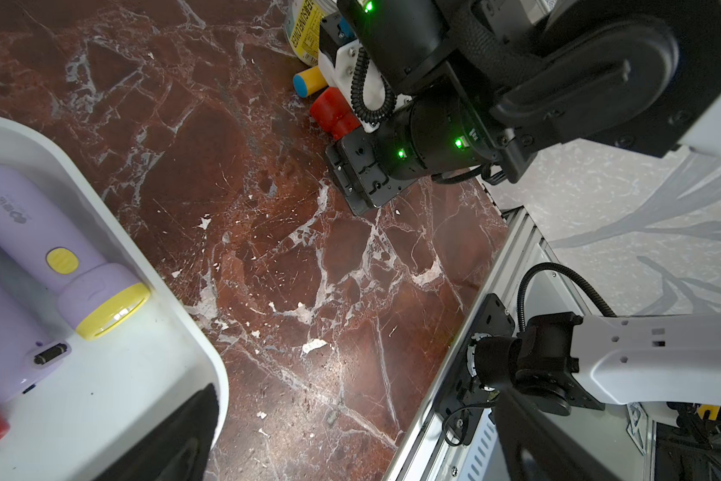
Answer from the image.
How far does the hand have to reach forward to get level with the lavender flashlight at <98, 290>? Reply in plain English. Around 9.6 cm to go.
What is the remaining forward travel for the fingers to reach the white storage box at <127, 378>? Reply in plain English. Roughly 9.1 cm.
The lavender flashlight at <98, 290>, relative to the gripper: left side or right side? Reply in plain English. Confirmed: left.
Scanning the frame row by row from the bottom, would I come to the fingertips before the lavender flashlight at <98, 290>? Yes.
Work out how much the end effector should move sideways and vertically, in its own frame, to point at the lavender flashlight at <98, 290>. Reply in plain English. Move the gripper 17.2 cm to the left and 2.7 cm down.
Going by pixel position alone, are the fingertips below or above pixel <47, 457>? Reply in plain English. In the image, the fingertips are above pixel <47, 457>.
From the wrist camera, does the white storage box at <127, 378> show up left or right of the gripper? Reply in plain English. Looks like left.
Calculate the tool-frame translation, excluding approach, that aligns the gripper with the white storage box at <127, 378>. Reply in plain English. The in-plane displacement from the gripper axis to the white storage box at <127, 378> amounts to 17.6 cm to the left and 10.1 cm down.
